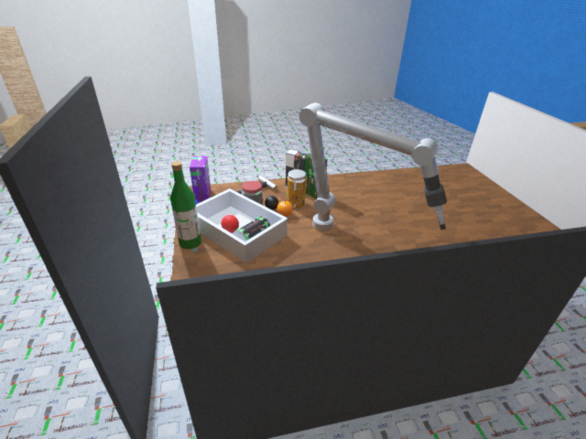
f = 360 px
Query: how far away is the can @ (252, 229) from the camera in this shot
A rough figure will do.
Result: 120 cm
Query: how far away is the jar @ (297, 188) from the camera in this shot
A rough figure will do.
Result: 138 cm
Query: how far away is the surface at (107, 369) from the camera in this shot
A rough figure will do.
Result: 111 cm
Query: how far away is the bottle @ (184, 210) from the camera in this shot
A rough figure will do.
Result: 112 cm
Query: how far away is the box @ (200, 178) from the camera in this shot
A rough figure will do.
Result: 139 cm
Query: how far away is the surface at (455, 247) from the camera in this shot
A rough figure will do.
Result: 106 cm
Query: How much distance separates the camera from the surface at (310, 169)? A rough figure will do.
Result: 145 cm
